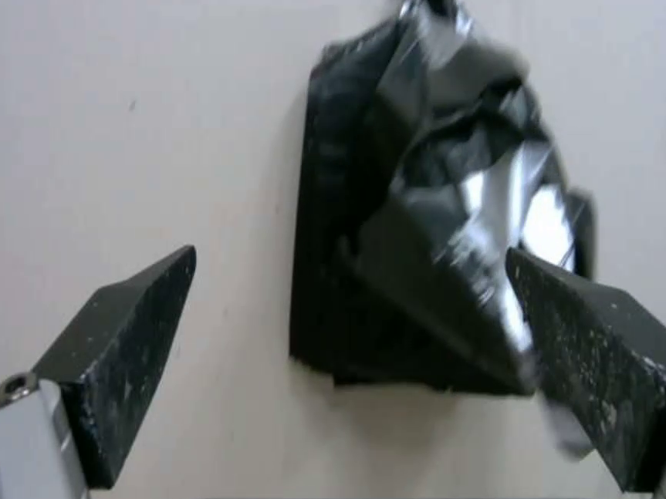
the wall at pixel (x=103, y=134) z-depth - 0.407 m
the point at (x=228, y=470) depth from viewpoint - 0.501 m
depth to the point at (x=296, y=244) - 0.468 m
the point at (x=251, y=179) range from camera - 0.456 m
